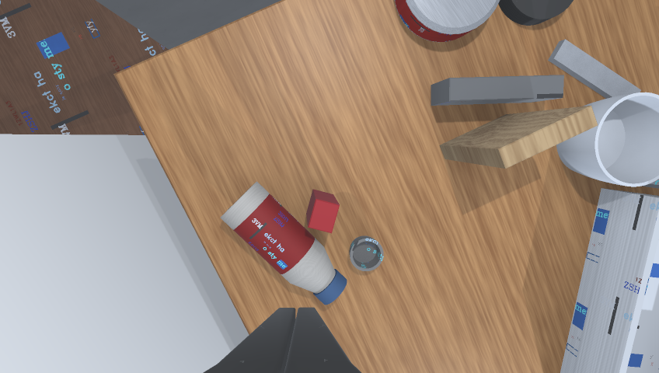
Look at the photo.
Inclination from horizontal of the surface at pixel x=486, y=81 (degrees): 1°
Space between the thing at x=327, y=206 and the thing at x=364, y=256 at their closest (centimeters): 3.2 cm
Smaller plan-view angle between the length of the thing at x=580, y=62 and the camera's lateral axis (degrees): 29°
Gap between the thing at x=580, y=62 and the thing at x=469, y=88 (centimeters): 2.5 cm
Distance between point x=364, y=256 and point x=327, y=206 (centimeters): 8.8 cm
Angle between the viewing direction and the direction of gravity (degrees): 9°
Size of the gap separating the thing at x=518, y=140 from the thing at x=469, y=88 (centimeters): 1.0 cm
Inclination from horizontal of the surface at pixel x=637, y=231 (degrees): 90°
